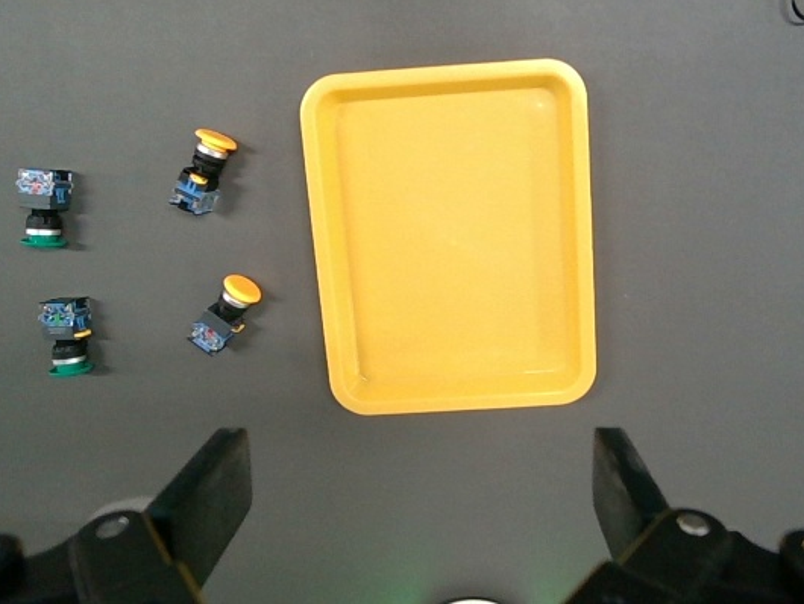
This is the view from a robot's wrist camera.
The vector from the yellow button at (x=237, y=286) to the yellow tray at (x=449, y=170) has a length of 9.4 in.
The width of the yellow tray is 10.4 in.
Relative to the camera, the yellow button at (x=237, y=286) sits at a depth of 22.8 in.
